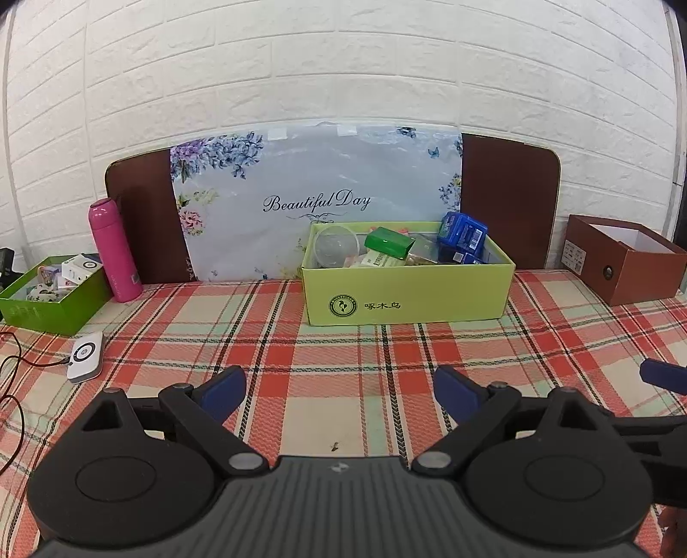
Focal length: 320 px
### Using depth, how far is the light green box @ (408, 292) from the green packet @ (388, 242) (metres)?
Best guess: 0.085 m.

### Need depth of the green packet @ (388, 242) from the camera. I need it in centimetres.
It's about 43.7 cm away.

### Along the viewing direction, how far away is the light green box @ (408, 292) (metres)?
Looks like 0.391 m.

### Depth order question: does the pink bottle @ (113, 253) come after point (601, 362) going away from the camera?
Yes

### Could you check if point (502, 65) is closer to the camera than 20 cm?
No

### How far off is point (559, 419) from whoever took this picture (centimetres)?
It's about 6.7 cm away.

